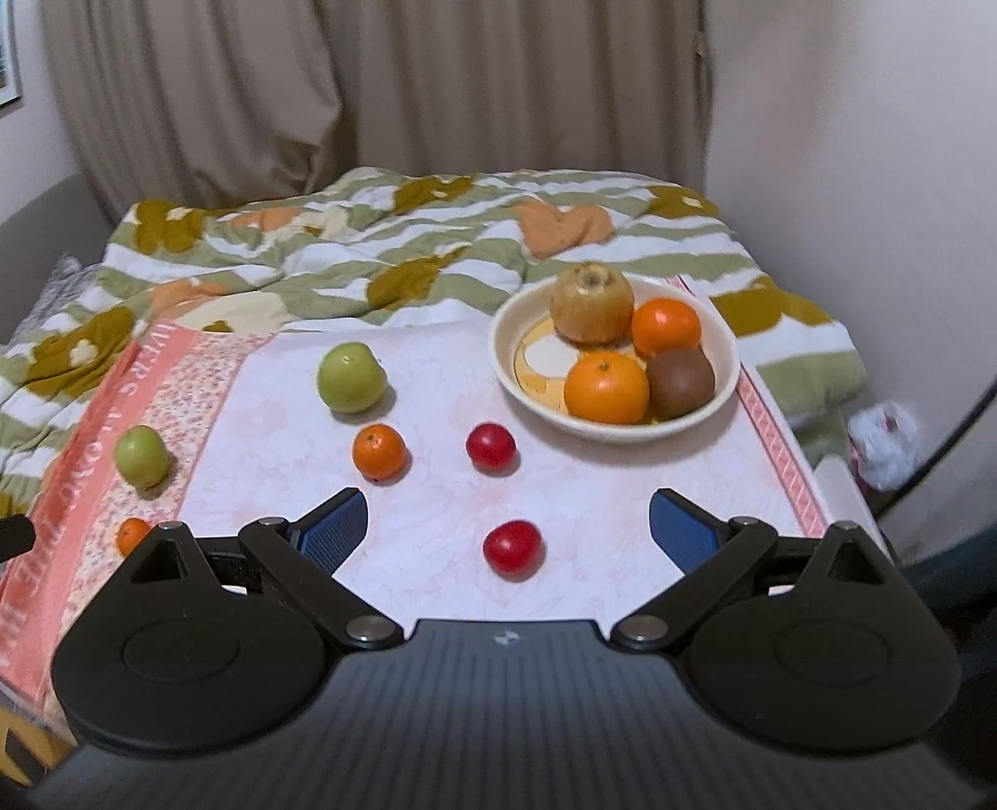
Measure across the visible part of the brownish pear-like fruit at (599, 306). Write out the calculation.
True size ≈ 6.9 cm
Edge pixels: (550, 302), (633, 309)
Size in pixels = √((633 − 550)² + (309 − 302)²) = 83 px
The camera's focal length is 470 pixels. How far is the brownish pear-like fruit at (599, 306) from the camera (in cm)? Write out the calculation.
Distance from the camera = focal length × true size ÷ size in pixels = 470 × 6.9 ÷ 83 = 39.1 cm
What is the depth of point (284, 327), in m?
0.77
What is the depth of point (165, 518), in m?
0.28
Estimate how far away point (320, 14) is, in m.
0.93
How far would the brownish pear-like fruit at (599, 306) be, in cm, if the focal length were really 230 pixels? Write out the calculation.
Distance from the camera = focal length × true size ÷ size in pixels = 230 × 6.9 ÷ 83 = 19.1 cm
